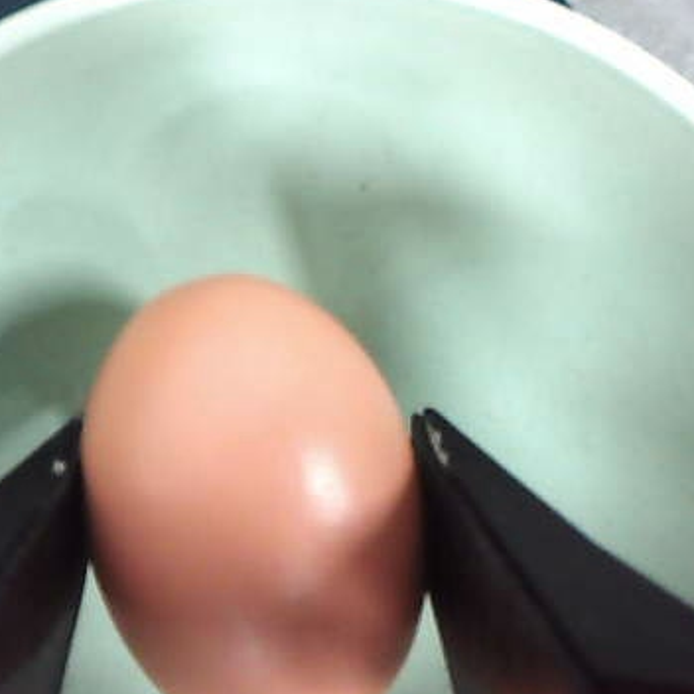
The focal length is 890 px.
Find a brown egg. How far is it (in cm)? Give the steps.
Pixel: (249, 458)
Opposite edges: (87, 493), (414, 484)
Size in the image = √((414 - 87)² + (493 - 484)²) = 327 px
Real size ≈ 3.8 cm
Distance from the camera = focal length · real size / size in the image = 890 · 3.8 / 327 = 10.3 cm
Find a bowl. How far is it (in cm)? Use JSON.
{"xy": [574, 265], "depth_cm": 13.1}
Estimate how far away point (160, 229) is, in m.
0.141
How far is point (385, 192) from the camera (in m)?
0.140
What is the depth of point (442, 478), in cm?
10.6
